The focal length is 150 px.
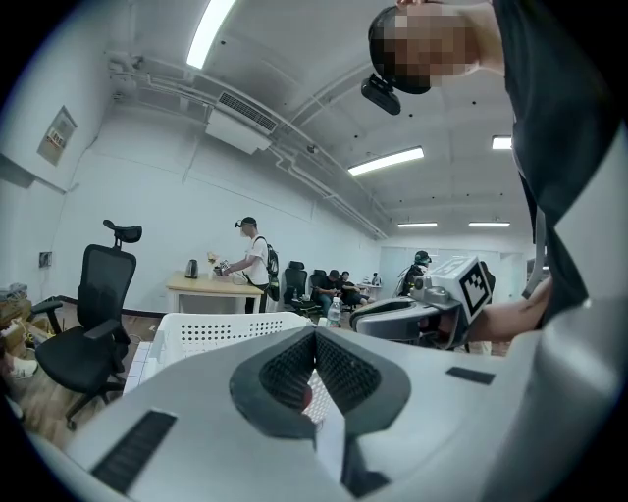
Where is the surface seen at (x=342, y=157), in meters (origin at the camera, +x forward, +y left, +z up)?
(2.949, -0.676, 2.136)

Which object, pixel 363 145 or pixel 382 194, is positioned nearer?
pixel 363 145

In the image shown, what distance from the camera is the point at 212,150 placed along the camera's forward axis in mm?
1868

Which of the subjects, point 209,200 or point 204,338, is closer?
point 204,338

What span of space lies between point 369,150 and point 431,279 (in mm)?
3361

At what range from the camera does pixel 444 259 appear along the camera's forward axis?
13.030 ft

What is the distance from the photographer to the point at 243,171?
2290 millimetres

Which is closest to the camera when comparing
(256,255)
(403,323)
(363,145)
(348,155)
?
(403,323)

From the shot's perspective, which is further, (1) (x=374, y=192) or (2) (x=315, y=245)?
(1) (x=374, y=192)

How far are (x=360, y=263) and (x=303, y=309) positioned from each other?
3.008 m

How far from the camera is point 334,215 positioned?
3978 millimetres

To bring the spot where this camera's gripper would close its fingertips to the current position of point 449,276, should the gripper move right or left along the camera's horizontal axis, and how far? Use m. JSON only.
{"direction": "right", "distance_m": 0.167}

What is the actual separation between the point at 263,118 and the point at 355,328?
2.463m

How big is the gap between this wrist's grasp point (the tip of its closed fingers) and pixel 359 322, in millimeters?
75

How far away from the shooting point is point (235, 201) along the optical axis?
7.397 ft

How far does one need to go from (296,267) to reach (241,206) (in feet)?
5.262

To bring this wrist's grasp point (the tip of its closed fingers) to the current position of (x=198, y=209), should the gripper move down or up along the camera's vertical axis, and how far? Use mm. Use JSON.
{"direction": "up", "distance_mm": 707}

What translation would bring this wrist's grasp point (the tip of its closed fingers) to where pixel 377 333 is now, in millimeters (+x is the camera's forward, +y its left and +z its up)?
(39, -66, -40)

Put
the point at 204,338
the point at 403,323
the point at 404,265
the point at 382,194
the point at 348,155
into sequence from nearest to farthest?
the point at 403,323
the point at 204,338
the point at 348,155
the point at 382,194
the point at 404,265

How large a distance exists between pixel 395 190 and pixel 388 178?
646 millimetres

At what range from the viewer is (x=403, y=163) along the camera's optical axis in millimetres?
2667

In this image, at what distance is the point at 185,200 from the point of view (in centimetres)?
172.2

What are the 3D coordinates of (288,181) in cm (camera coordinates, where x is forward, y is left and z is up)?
(295.1, 50.4, 150.5)

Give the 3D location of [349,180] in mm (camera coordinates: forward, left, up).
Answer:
(3732, -1007, 1952)

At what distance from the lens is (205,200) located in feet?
6.309

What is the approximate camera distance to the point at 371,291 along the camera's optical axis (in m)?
5.107

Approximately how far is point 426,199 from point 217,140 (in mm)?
5454
